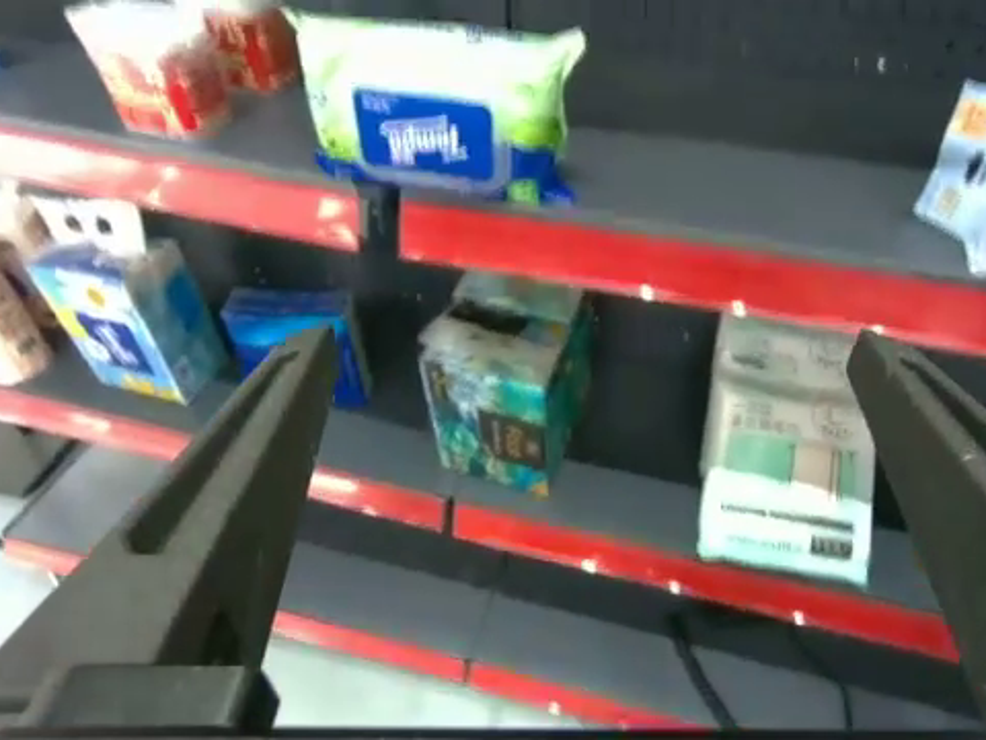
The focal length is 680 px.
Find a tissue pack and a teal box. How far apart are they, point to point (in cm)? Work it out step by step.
Tissue pack: pixel (268, 315), depth ~ 78.3 cm
Teal box: pixel (126, 301), depth ~ 77.6 cm
Gap across the image ~ 16.2 cm
Depth gap = 78.3 - 77.6 = 0.7 cm
Distance = sqrt(gap across the image**2 + depth gap**2) = sqrt(16.2**2 + 0.7**2) = 16.2 cm
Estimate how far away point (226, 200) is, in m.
0.52
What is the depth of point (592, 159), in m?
0.53
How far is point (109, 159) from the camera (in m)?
0.54
